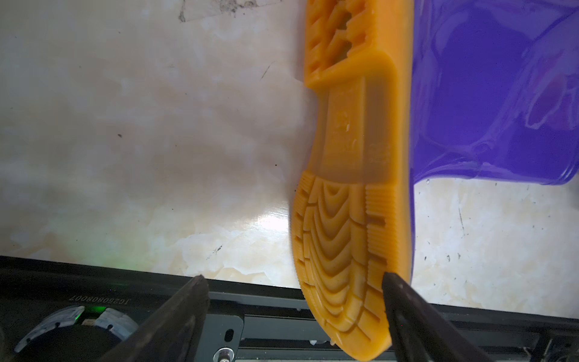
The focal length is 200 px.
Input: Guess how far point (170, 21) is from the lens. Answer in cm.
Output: Approximately 12.6 cm.
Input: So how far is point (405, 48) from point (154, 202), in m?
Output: Looks like 0.174 m.
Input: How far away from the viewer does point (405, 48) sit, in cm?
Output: About 9.7 cm.
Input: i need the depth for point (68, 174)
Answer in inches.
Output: 5.0 in.
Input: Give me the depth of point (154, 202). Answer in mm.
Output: That's 141 mm.
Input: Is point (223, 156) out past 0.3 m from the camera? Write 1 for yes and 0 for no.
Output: 0
